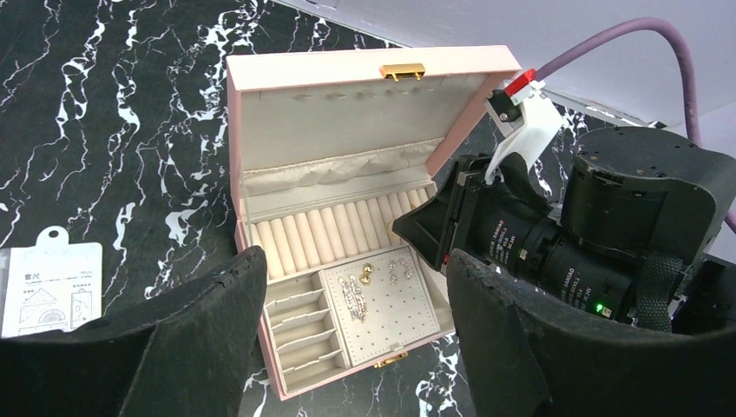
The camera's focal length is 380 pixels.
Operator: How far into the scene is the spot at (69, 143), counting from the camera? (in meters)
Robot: around 0.397 m
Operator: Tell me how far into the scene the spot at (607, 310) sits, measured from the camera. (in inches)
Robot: around 8.7 in
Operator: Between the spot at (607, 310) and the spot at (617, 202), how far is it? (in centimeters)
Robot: around 7.0 cm
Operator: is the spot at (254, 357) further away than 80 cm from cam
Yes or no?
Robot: no
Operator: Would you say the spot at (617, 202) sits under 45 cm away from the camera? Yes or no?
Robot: yes
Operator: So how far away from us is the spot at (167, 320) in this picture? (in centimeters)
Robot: around 7.7 cm
